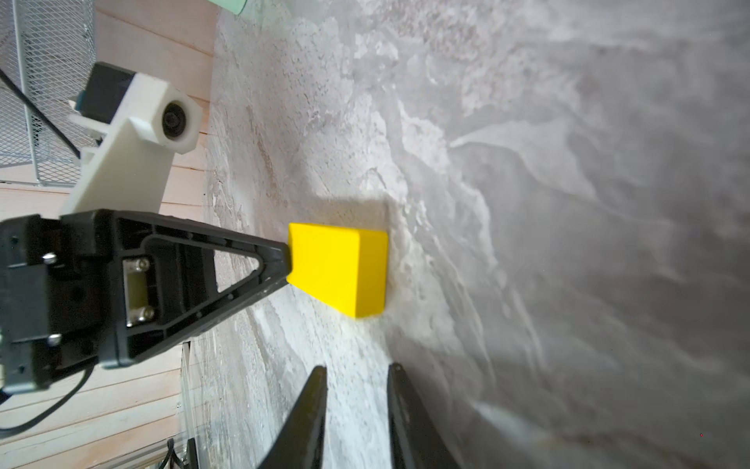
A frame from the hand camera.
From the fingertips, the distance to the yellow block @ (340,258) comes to 4 cm.
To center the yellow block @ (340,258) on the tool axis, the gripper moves 1 cm left and 4 cm up.
